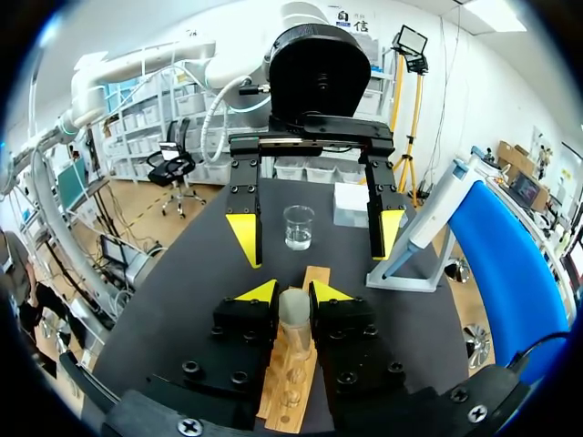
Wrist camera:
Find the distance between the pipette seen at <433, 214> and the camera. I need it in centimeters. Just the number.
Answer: 18.2
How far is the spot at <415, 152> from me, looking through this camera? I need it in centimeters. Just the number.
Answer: 196.0
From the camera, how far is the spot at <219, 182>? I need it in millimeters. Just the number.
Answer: 2144
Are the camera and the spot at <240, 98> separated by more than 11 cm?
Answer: yep
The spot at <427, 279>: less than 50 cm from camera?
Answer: yep
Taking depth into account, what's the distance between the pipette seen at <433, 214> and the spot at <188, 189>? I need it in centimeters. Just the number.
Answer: 260.2
